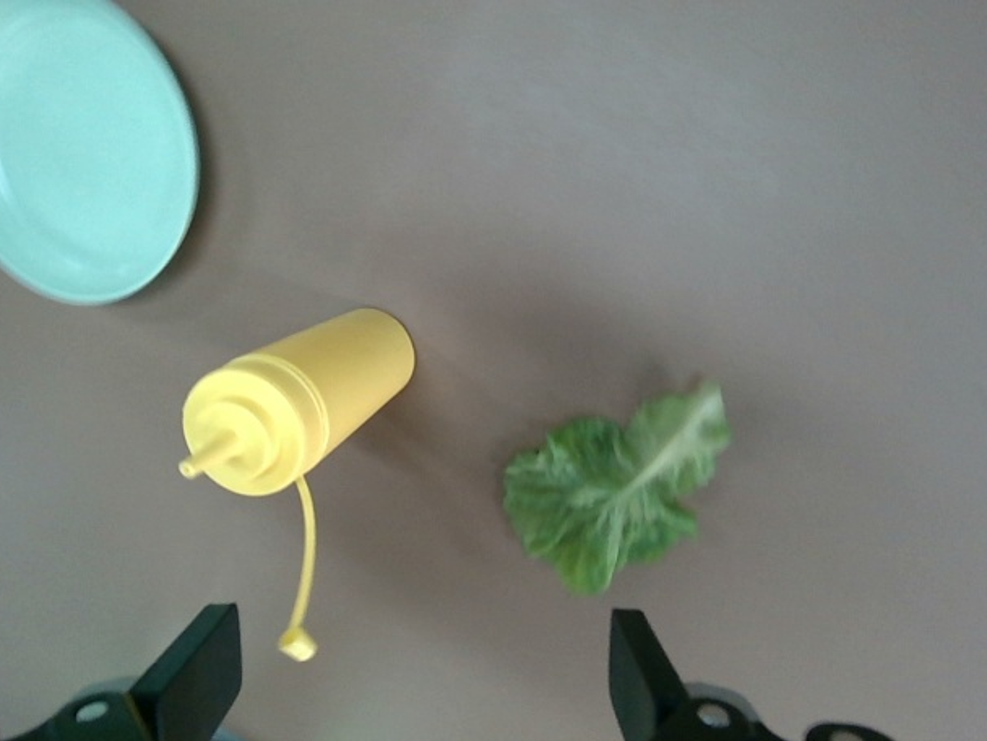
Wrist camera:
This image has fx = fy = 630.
gripper approach distance the yellow squeeze bottle: 117 mm
the mint-green plate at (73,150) above/below tool axis (wrist cam): up: 196 mm
remaining stroke from the gripper tips to the leaf: 248 mm
